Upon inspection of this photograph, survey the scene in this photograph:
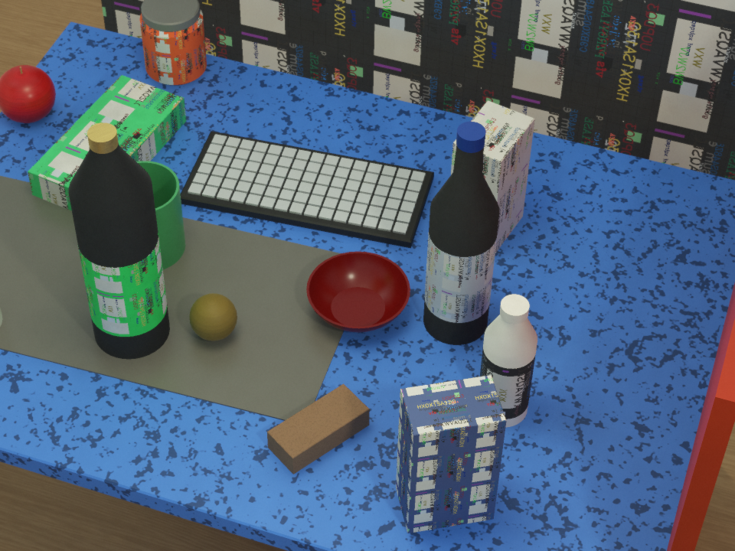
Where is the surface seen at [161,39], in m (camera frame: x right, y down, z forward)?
(-0.273, -0.313, 2.037)

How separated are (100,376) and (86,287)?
111 millimetres

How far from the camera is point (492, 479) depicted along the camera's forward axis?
1576 mm

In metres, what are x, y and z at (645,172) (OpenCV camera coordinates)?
(0.361, -0.134, 1.997)

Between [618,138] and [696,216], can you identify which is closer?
[696,216]

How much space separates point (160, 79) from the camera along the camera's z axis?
2091mm

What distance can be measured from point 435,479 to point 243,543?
94.7cm

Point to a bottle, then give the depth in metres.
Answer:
(119,248), 1.637 metres

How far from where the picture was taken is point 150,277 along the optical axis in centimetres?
169.4

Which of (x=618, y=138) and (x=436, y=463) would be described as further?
(x=618, y=138)

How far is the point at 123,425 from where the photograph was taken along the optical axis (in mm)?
1710

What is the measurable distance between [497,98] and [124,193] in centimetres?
74.1

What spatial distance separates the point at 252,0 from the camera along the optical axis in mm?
2199

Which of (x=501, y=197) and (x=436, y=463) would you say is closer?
(x=436, y=463)

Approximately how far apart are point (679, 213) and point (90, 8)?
1.800 m

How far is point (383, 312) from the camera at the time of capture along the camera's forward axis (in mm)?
1820

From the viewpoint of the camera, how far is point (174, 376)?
1755 millimetres

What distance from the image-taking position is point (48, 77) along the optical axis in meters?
2.025
